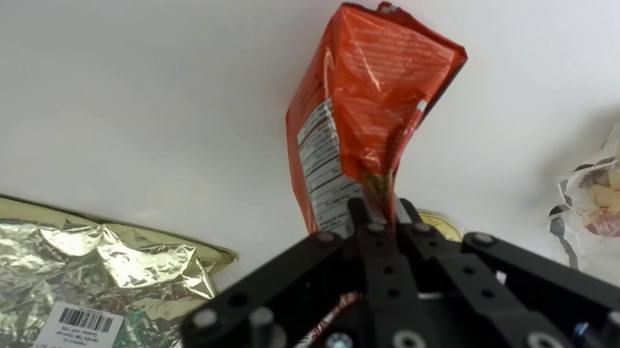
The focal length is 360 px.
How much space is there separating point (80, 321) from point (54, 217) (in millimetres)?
101

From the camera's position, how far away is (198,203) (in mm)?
345

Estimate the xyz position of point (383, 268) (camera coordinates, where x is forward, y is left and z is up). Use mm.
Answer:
(98, -20, -26)

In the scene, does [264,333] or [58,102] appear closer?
[264,333]

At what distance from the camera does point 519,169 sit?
0.30 metres

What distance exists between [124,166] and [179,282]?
5.76 inches

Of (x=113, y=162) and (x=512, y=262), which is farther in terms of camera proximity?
(x=113, y=162)

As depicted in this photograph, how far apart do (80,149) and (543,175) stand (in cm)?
38.7

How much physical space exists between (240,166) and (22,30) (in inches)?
6.42

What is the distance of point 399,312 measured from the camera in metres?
0.08

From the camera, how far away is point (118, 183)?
321 mm

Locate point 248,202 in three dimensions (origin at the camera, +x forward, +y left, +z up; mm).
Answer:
(343, 60, -27)

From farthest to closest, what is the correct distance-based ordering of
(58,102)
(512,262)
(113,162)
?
(113,162), (58,102), (512,262)

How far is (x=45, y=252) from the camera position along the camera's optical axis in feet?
1.09

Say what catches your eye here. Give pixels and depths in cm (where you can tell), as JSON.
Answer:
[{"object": "gold foil bag", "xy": [111, 260], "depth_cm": 35.7}, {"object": "clear snack bag", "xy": [600, 194]}, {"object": "orange sachet", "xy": [392, 87], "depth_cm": 15.3}]

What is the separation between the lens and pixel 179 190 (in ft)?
1.08

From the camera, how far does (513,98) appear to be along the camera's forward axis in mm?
246

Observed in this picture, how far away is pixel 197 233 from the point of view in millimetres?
390
